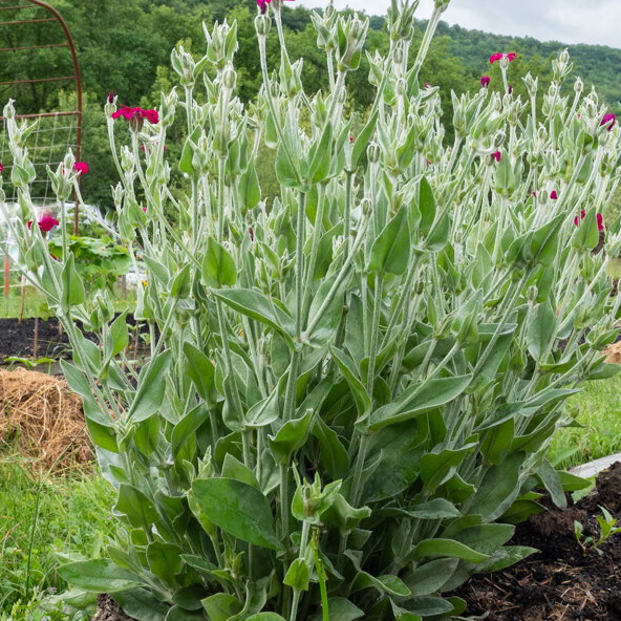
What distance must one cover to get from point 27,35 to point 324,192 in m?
41.2

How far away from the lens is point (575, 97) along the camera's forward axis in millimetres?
2059

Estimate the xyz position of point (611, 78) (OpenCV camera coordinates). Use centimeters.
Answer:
(1519, -1175, 3759)

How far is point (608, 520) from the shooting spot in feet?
7.31

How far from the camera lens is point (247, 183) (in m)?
1.66

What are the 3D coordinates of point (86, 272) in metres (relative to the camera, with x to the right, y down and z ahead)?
(-1.58, -0.27, 5.49)

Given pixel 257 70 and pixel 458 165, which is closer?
pixel 458 165

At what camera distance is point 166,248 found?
1824mm

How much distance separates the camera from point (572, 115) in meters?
2.06

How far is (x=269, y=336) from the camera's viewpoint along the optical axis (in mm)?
1576

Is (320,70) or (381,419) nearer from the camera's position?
(381,419)

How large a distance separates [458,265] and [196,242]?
0.73 metres

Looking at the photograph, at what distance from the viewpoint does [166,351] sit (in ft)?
5.11

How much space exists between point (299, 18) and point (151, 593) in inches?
1690

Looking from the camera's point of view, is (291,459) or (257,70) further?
(257,70)

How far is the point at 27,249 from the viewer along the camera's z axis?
63.4 inches

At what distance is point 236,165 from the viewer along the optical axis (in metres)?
1.59

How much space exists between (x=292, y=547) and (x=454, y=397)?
17.5 inches

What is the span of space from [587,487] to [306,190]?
1516 millimetres

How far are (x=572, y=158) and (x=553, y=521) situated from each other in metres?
1.08

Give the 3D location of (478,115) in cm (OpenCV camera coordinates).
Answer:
(38, -44, 168)

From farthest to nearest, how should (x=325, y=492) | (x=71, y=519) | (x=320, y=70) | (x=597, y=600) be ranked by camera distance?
(x=320, y=70) → (x=71, y=519) → (x=597, y=600) → (x=325, y=492)

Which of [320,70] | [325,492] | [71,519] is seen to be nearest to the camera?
[325,492]
